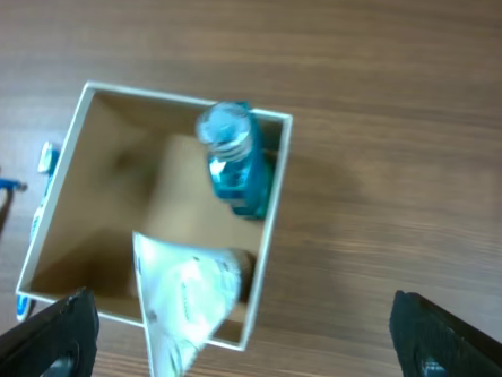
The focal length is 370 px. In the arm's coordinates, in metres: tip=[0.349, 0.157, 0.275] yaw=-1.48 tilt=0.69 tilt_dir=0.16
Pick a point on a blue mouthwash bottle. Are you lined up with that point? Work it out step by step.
Blue mouthwash bottle: pixel (227, 128)
Spot straight below the gripper: (268, 278)
Gap right in the picture ~ -0.022 m
Gap up in the picture ~ 0.093 m
Picture right, in the arm's axes = (cos(yaw), sin(yaw)) = (cos(-1.48), sin(-1.48)) = (0.091, -0.996)
Picture up, in the arm's axes = (-sin(yaw), cos(yaw)) = (0.996, 0.091)
Move = gap right * picture right + gap up * picture up = -0.022 * (0.091, -0.996) + 0.093 * (0.996, 0.091) = (0.091, 0.030) m
New position = tip + move = (0.349, 0.157) + (0.091, 0.030) = (0.440, 0.187) m
Distance to move = sqrt(0.091**2 + 0.030**2) = 0.096 m
Lined up (within 0.02 m)? 0.096 >= 0.02, so no
